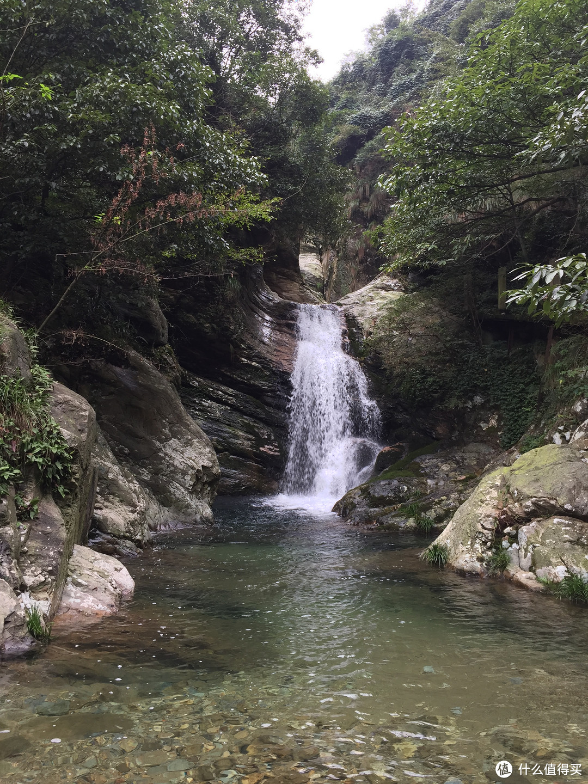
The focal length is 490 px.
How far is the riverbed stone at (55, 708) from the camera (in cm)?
309.0
